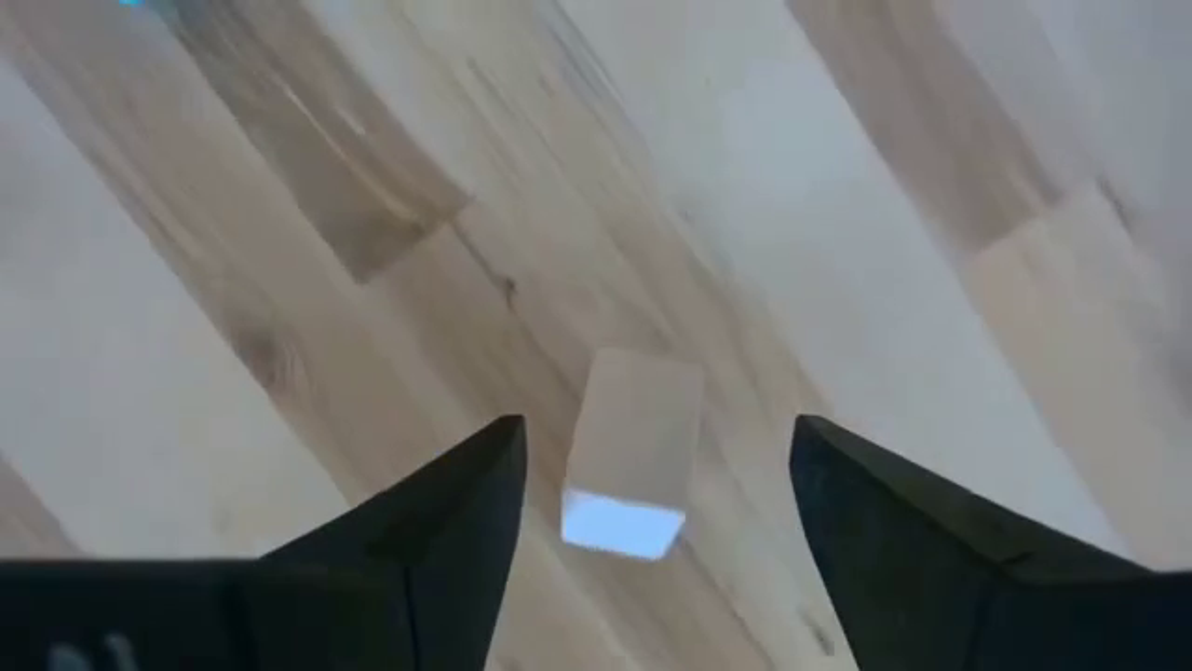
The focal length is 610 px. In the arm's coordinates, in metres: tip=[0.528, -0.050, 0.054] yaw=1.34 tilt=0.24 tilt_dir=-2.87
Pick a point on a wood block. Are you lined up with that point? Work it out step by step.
Wood block: at (643, 394)
Where the gripper would land: (668, 398)
Offset right in the picture ≈ -0.006 m
Offset up in the picture ≈ 0.000 m
Picture right, in the arm's axes = (cos(yaw), sin(yaw)) = (cos(1.34), sin(1.34)) = (0.229, 0.973)
Picture up, in the arm's axes = (-sin(yaw), cos(yaw)) = (-0.973, 0.229)
Move = offset right × picture right + offset up × picture up = -0.006 × (0.229, 0.973) + 0.000 × (-0.973, 0.229) = (-0.001, -0.006) m
New position = tip + move = (0.528, -0.050) + (-0.001, -0.006) = (0.527, -0.056) m
Distance to move = √((-0.001)² + (-0.006)²) = 0.006 m
Lined up (within 0.02 m)? 0.006 < 0.02, so yes
